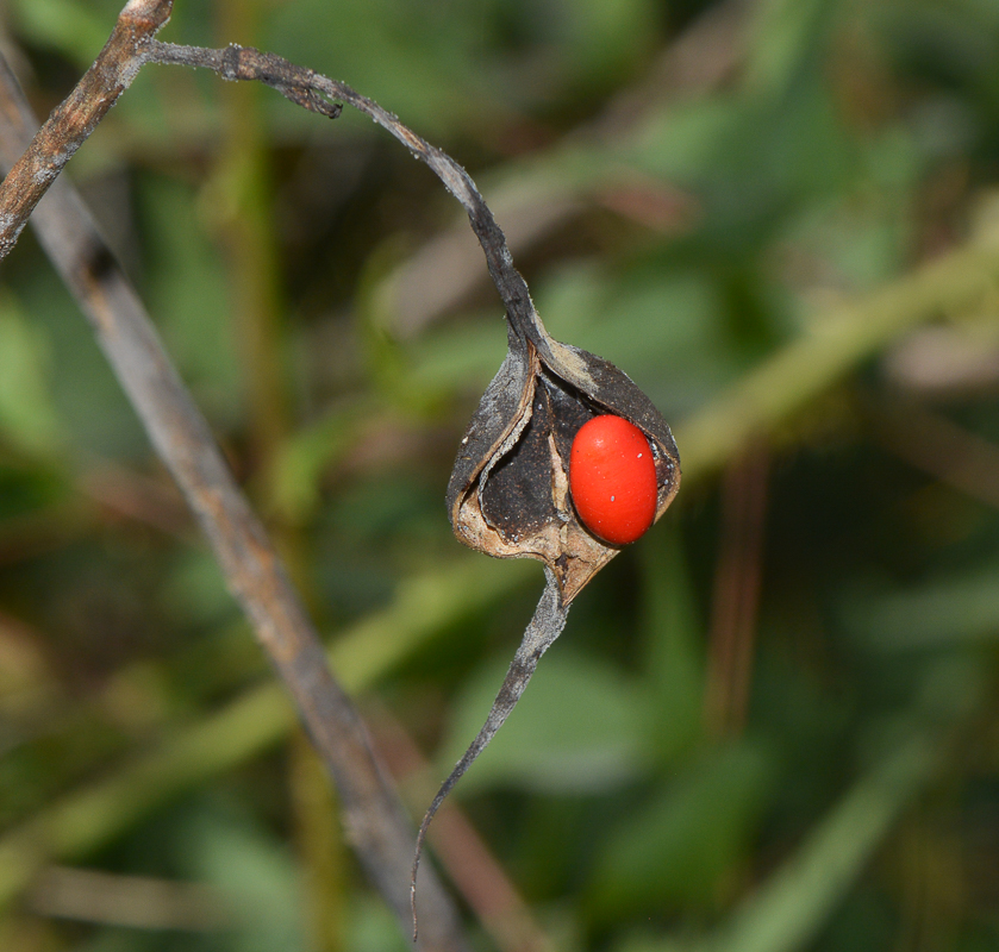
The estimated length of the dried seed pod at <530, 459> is 2 inches.
